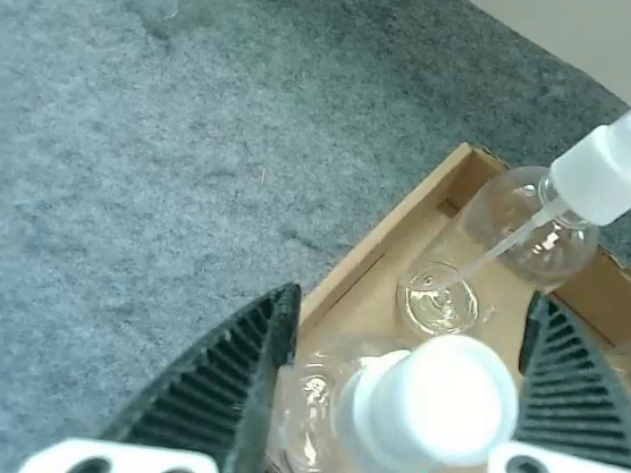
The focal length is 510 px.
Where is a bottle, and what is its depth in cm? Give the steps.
Pixel: (535, 218)
Endpoints: (533, 167), (588, 263)
Size in the image = √((588 - 533)² + (263 - 167)²) = 111 px
Physical size ≈ 3.4 cm
Distance = focal length × physical size / size in the image = 510 × 3.4 / 111 = 15.6 cm
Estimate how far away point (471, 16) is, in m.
0.347
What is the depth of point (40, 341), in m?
0.190
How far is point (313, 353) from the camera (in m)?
0.210
